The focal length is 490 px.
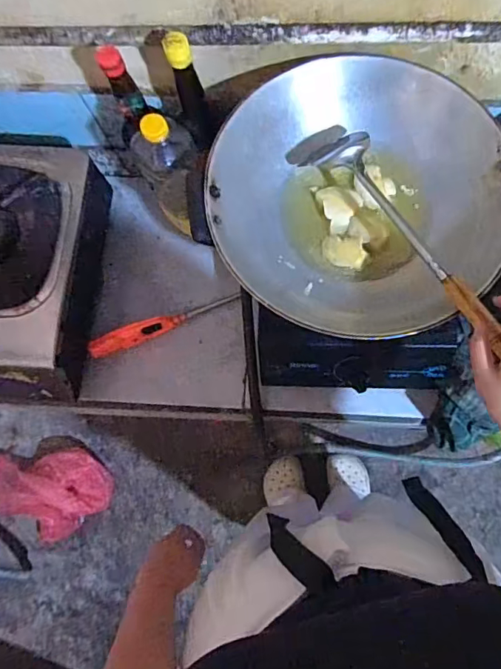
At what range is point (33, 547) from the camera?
128.1cm

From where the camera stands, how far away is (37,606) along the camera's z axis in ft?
4.157

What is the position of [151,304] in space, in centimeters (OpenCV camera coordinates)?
(-16.0, -5.1, 81.9)

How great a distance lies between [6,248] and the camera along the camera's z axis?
0.747m

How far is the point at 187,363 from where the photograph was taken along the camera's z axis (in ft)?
2.624

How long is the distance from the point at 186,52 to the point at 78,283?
36.0cm

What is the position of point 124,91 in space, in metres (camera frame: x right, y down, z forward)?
(-0.159, -0.314, 0.641)

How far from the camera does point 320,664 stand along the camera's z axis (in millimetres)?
319

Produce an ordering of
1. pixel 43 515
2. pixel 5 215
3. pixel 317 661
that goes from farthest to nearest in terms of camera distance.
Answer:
pixel 43 515
pixel 5 215
pixel 317 661

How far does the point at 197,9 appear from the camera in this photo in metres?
0.605

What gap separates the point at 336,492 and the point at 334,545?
846 mm

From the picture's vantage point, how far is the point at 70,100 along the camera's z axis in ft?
2.571

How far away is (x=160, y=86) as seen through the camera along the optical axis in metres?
0.746

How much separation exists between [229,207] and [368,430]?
0.873 meters

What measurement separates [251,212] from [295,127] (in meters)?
0.135

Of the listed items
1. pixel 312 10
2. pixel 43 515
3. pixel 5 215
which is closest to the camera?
pixel 312 10

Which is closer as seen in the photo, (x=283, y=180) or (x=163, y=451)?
(x=283, y=180)

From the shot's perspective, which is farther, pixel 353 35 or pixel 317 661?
pixel 353 35

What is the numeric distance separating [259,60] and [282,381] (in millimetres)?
466

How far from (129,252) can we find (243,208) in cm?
26.7

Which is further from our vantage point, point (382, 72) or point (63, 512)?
point (63, 512)

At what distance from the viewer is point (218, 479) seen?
4.362 feet

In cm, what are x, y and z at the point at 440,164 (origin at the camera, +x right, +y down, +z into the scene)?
(25.4, -22.6, 62.5)
